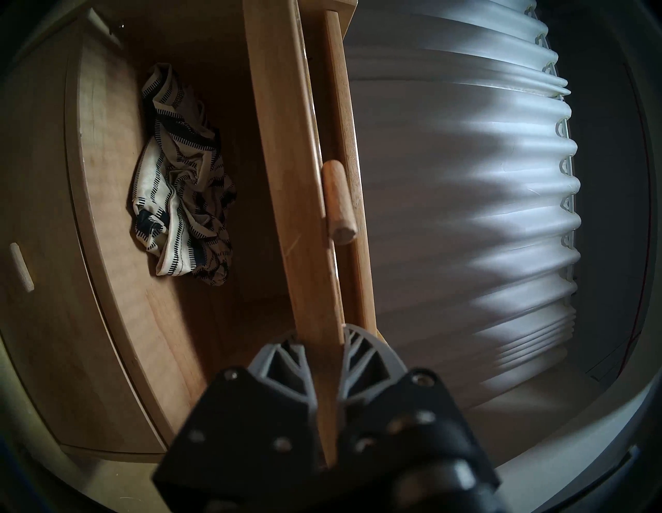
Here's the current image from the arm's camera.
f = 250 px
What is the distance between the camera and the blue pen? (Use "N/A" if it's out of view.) N/A
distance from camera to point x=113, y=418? 0.169 metres
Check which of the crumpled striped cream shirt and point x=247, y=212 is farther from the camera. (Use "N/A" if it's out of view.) point x=247, y=212
